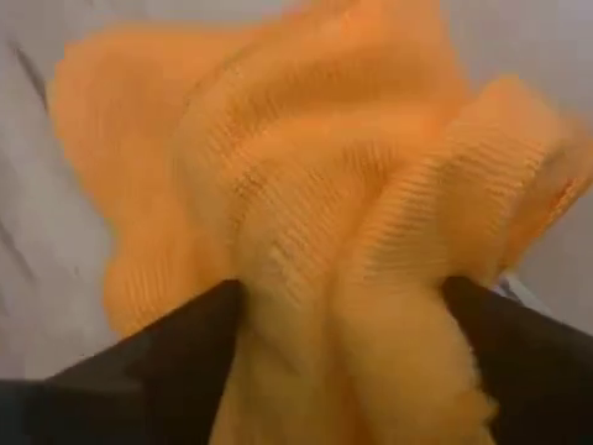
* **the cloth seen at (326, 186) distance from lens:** 10.0cm
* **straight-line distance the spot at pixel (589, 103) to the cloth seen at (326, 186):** 10.7cm
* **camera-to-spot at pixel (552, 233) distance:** 13.2cm
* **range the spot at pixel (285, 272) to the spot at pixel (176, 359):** 3.7cm
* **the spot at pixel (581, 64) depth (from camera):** 13.9cm
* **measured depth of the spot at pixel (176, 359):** 6.6cm
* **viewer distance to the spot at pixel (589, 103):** 13.7cm
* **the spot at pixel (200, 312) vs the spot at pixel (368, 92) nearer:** The spot at pixel (200, 312)
